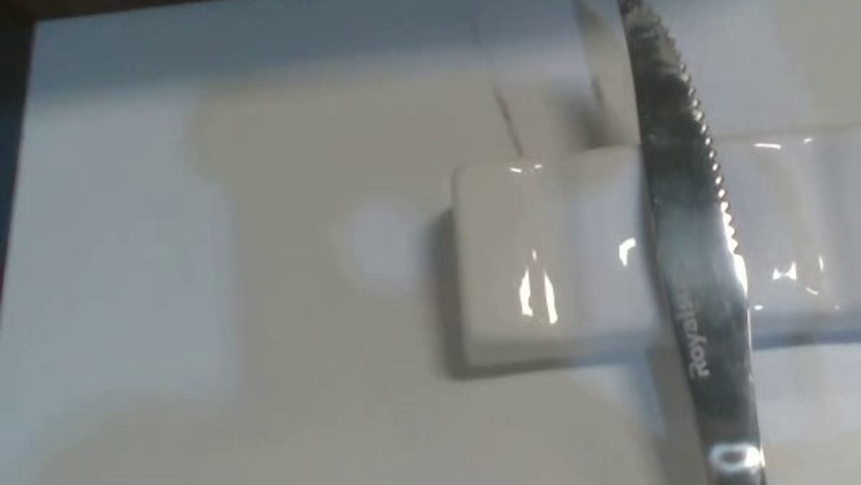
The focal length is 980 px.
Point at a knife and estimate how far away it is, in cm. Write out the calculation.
Position in the image: (701, 266)
Edges: (674, 329), (747, 313)
Size in pixels = sqrt((747 - 674)^2 + (329 - 313)^2) = 75 px
Actual size ≈ 1.6 cm
Depth = focal length * actual size / size in pixels = 980 * 1.6 / 75 = 20.9 cm
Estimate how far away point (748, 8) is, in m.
0.256
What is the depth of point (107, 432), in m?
0.226
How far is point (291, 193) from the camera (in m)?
0.245
